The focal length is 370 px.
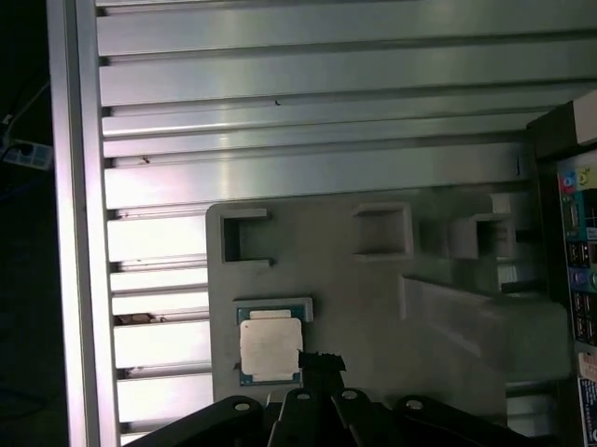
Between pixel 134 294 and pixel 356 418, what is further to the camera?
pixel 134 294

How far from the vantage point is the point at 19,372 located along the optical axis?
105.6cm

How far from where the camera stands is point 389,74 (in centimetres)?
28.8

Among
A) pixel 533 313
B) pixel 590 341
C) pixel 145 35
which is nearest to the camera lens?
pixel 533 313

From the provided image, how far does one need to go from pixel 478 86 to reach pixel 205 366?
0.30 metres

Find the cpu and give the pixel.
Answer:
[271, 349]

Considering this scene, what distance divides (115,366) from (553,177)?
1.163ft

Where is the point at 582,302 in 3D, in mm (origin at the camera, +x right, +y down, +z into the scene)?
(201, 52, 257)

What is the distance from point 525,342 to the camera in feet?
0.45

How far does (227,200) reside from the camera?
28.0cm

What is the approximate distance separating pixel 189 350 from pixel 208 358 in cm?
1.5

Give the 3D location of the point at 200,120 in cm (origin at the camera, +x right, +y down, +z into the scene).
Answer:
(-7.4, -8.3, 28.2)

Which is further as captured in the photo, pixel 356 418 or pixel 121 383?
pixel 121 383

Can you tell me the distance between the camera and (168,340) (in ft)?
0.90

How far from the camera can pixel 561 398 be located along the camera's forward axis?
27.1 centimetres

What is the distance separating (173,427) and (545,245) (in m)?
0.28

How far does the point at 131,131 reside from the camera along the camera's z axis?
0.920 feet

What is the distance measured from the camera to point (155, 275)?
0.28 m
